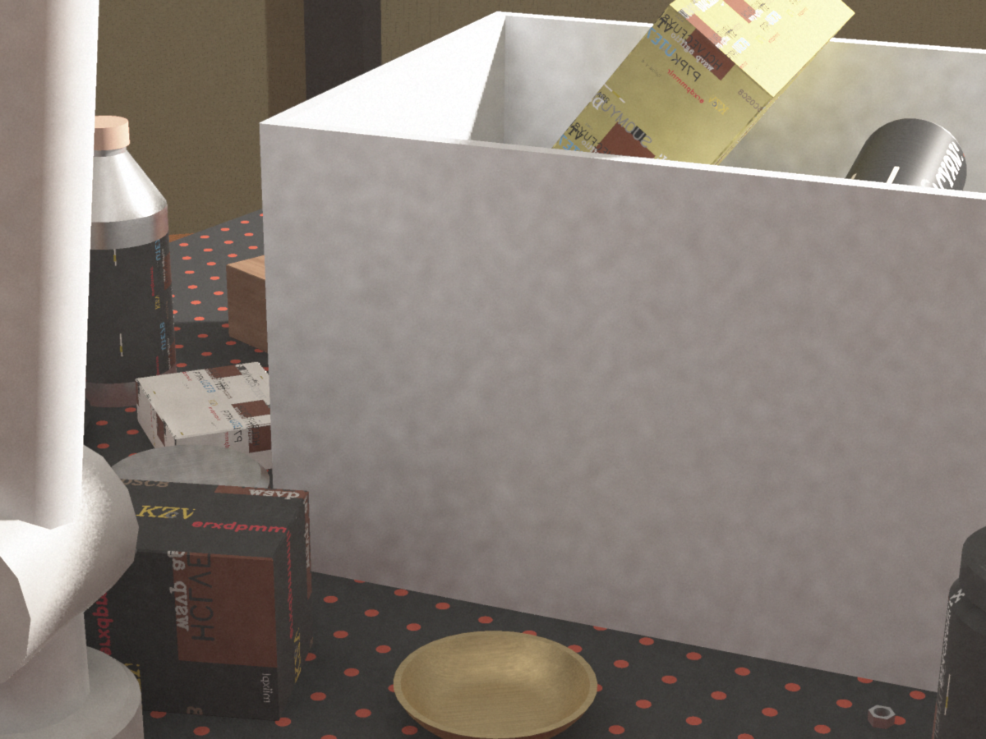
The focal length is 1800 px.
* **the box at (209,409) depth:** 992 mm
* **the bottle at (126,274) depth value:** 1037 mm
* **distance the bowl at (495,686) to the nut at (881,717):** 162 mm
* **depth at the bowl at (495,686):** 771 mm
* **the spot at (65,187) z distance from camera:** 605 mm
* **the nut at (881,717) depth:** 749 mm
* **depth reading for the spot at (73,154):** 604 mm
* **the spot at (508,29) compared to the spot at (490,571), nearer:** The spot at (490,571)
